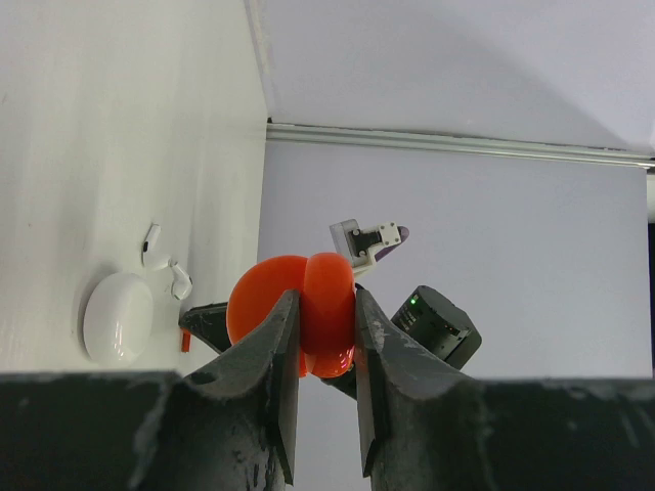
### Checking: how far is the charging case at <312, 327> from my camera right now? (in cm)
about 14.0 cm

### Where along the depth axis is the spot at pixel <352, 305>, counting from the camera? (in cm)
about 14.4 cm

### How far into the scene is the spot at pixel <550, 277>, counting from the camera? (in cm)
about 91.5 cm

